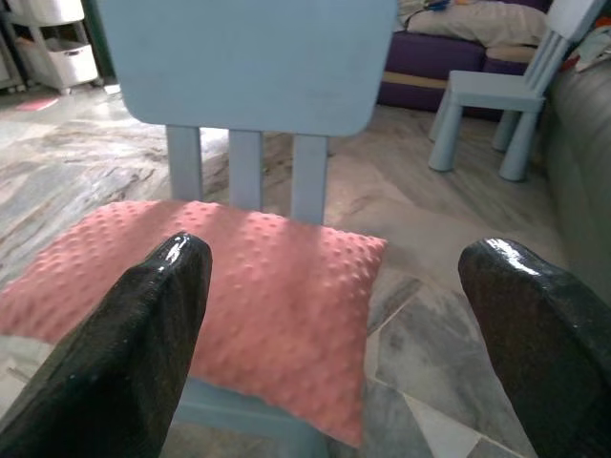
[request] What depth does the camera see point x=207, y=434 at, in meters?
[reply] 0.678
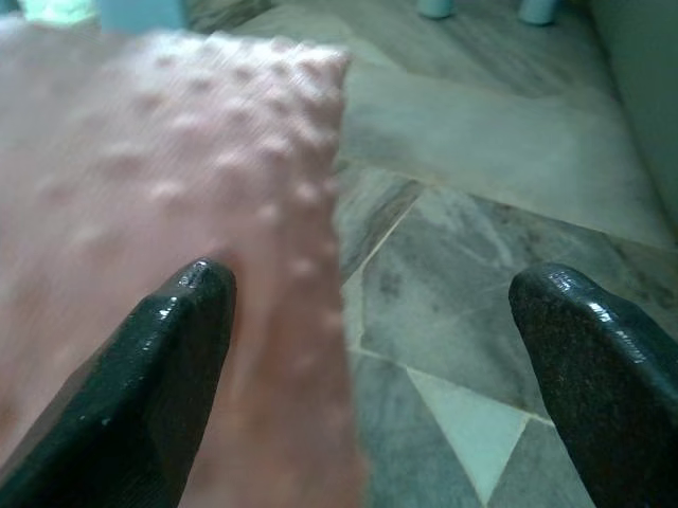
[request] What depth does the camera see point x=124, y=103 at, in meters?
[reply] 0.141
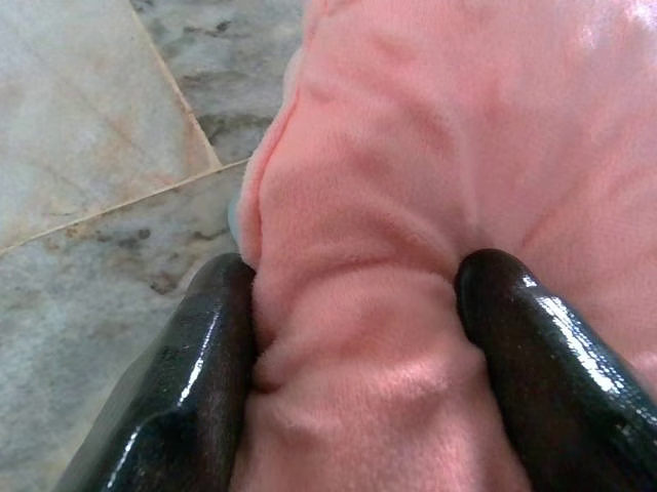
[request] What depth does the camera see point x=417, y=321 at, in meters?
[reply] 0.075
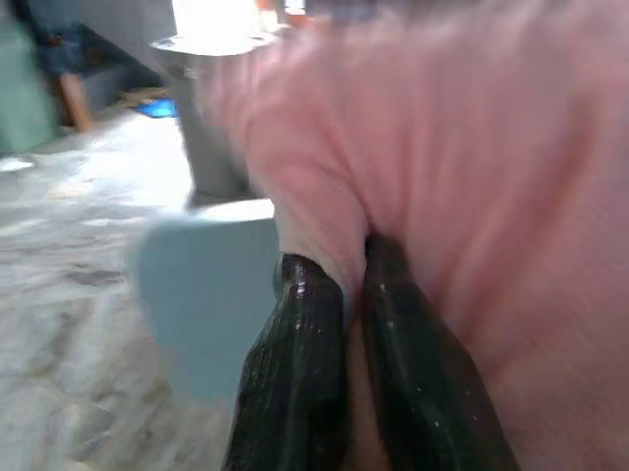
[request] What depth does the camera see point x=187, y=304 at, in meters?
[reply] 0.312
